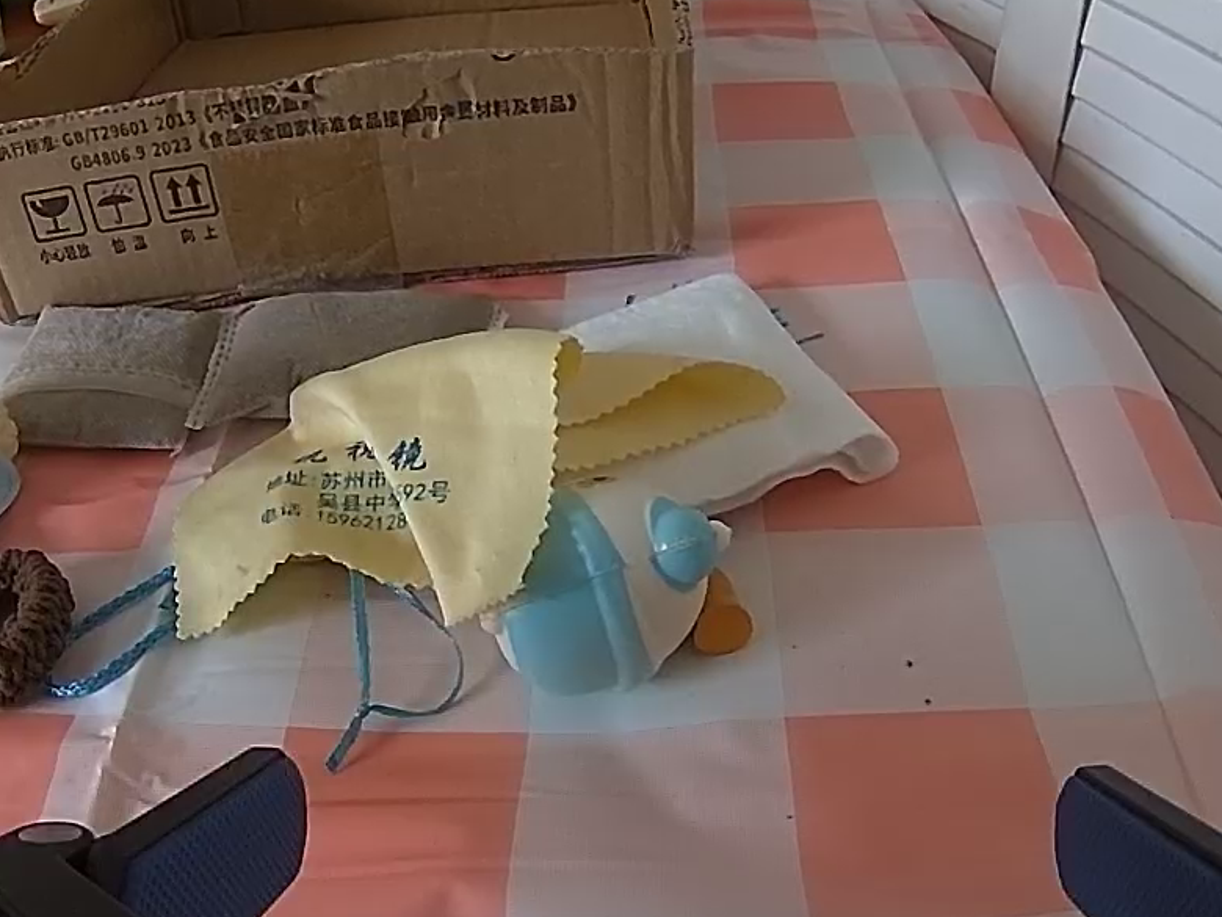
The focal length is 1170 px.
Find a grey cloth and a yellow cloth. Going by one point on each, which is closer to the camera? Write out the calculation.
Grey cloth: at (101, 373), depth ≈ 32.2 cm
Yellow cloth: at (414, 464), depth ≈ 25.5 cm
Comparison: 25.5 < 32.2
Closer to the camera: yellow cloth
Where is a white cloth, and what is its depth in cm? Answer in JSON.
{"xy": [710, 317], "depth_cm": 34.0}
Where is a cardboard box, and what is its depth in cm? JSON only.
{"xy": [458, 83], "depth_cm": 32.8}
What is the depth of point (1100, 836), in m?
0.119
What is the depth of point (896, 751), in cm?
24.1
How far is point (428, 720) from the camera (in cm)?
25.1
